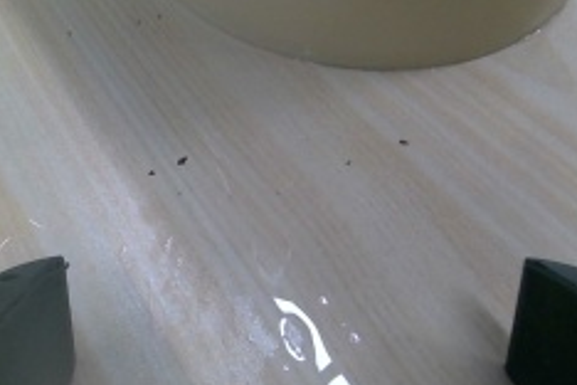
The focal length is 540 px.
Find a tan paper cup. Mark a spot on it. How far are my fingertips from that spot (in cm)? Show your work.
Where the fingertips would meet: pixel (285, 284), depth ~ 11.2 cm
Tan paper cup: pixel (351, 13), depth ~ 12.4 cm
Ahead = object depth - fingertip depth = 12.4 - 11.2 = 1.2 cm
Right of the fingertips ~ 1.6 cm
Down from the fingertips ~ -6.2 cm
Total distance = sqrt(ahead**2 + right**2 + down**2) = sqrt(1.2**2 + 1.6**2 + (-6.2)**2) = 6.5 cm
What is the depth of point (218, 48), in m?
0.142
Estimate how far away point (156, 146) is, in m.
0.126
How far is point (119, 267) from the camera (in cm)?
11.1
